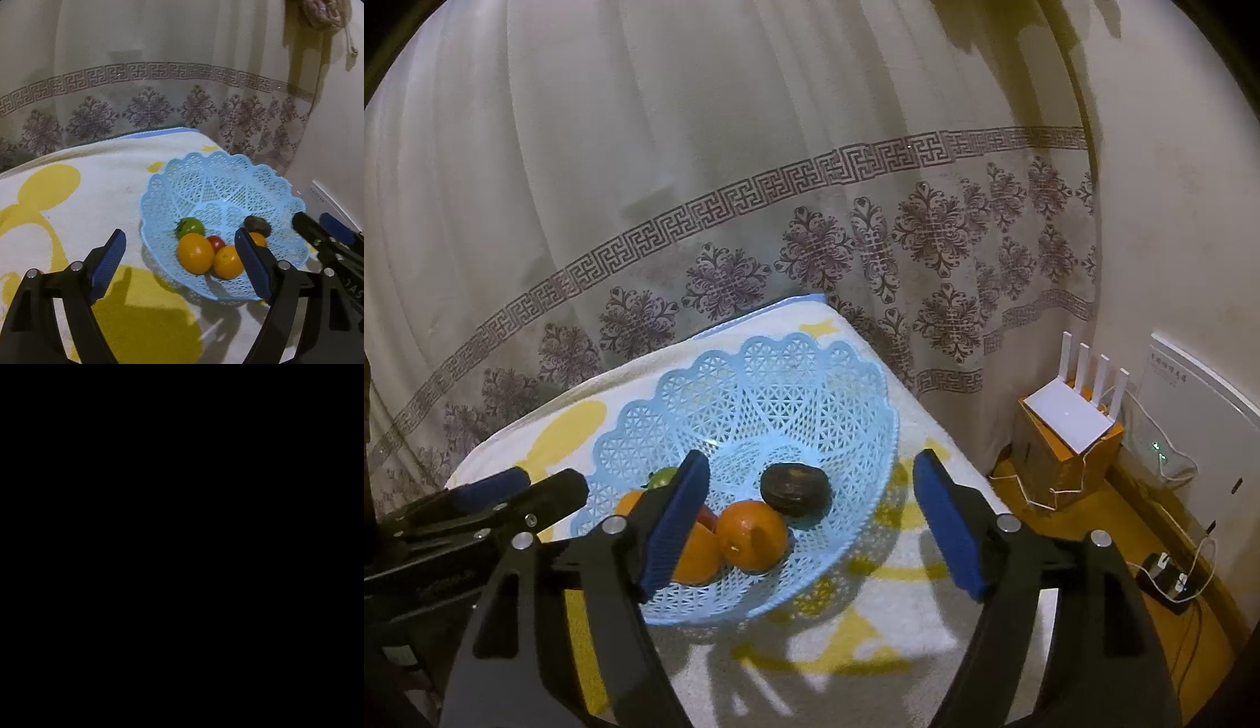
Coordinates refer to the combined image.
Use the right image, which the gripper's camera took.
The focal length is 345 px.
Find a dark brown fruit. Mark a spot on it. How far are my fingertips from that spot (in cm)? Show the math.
Where the fingertips would meet: pixel (812, 461), depth ~ 12.9 cm
Dark brown fruit: pixel (795, 489), depth ~ 17.6 cm
Forward = object depth - fingertip depth = 17.6 - 12.9 = 4.7 cm
Right of the fingertips ~ -0.8 cm
Down from the fingertips ~ 2.9 cm
Straight-line distance = sqrt(forward**2 + right**2 + down**2) = sqrt(4.7**2 + (-0.8)**2 + 2.9**2) = 5.6 cm
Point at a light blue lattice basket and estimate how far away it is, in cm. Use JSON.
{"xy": [778, 381], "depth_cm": 26.7}
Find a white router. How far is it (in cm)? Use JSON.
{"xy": [1069, 414], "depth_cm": 65.1}
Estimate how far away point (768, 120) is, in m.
0.400
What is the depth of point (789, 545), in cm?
17.3
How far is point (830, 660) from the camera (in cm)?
11.4
